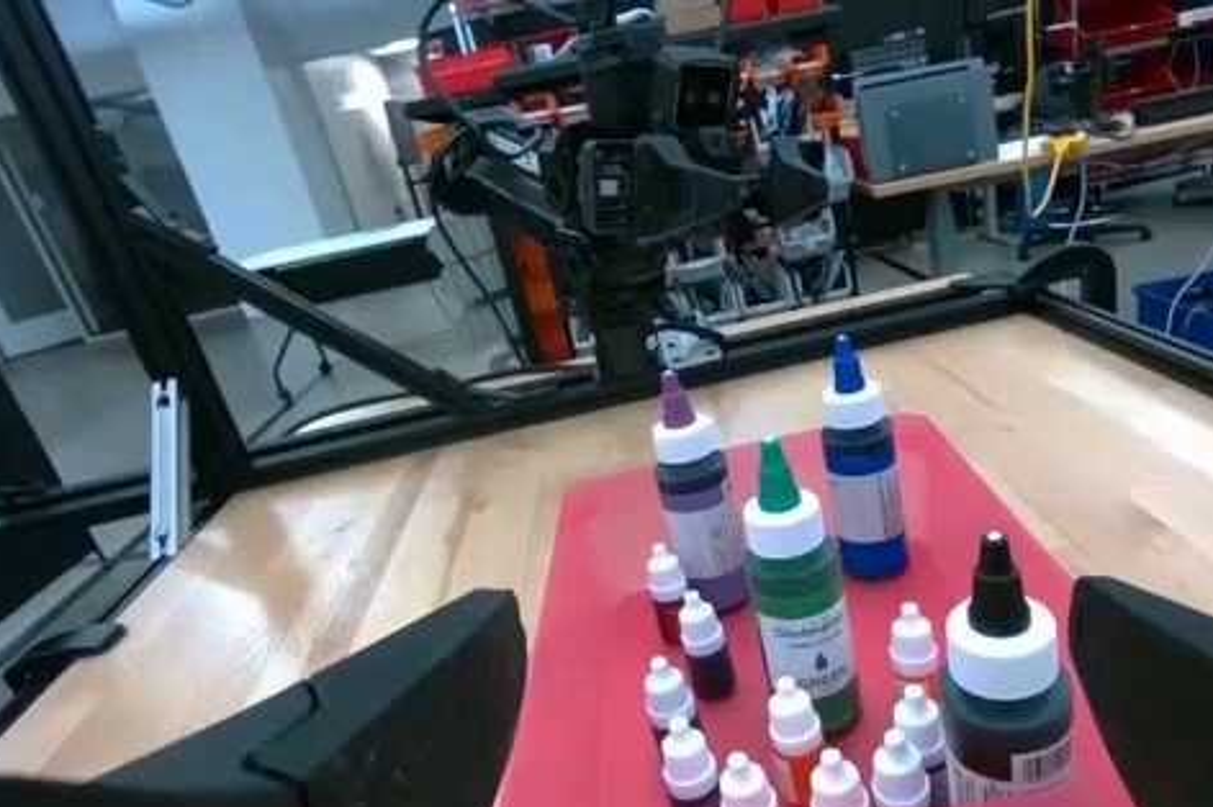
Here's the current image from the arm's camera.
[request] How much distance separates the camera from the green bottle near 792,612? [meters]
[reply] 0.293 meters, roughly.
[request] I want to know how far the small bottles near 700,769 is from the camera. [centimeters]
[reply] Around 26.9 centimeters.
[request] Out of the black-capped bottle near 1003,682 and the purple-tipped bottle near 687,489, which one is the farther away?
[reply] The purple-tipped bottle, I'd say.
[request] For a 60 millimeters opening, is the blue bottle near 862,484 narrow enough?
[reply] Yes
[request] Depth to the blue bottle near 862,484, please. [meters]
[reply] Somewhere near 0.391 meters.
